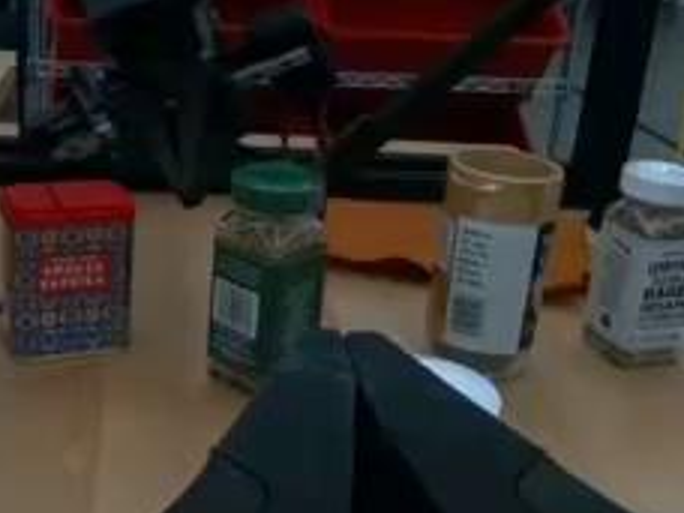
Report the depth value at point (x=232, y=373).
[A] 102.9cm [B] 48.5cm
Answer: B
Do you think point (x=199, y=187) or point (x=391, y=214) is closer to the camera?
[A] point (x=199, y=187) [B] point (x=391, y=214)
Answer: A
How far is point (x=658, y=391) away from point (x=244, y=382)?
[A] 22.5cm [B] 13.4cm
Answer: A
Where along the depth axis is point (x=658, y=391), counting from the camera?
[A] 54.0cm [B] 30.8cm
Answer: A
